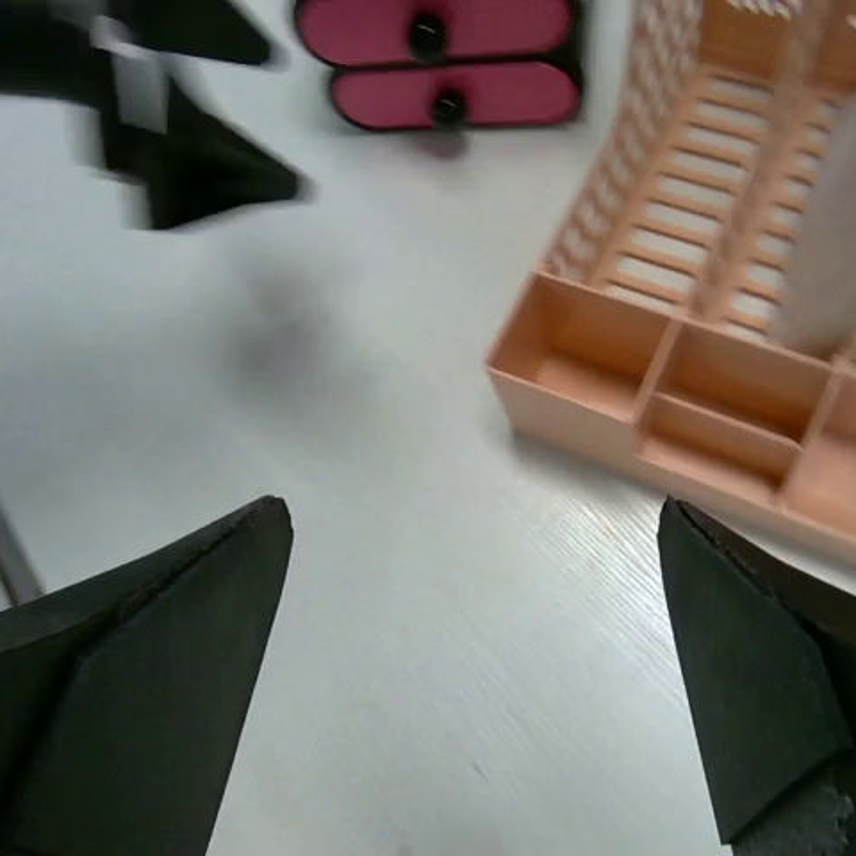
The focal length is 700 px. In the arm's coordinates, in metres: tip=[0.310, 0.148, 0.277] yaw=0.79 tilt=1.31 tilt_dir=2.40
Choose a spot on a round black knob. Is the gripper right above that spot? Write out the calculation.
Round black knob: pixel (425, 31)
Spot straight below the gripper: (569, 658)
Error right in the picture ≈ -0.070 m
Error up in the picture ≈ 0.370 m
Picture right, in the arm's axes = (cos(yaw), sin(yaw)) = (cos(0.79), sin(0.79)) = (0.704, 0.710)
Picture up, in the arm's axes = (-sin(yaw), cos(yaw)) = (-0.710, 0.704)
Move = error right * picture right + error up * picture up = -0.070 * (0.704, 0.710) + 0.370 * (-0.710, 0.704) = (-0.312, 0.211) m
New position = tip + move = (0.310, 0.148) + (-0.312, 0.211) = (-0.002, 0.359) m
Length of the move = sqrt((-0.312)^2 + 0.211^2) = 0.377 m
Lined up (within 0.02 m)? 0.377 >= 0.02, so no
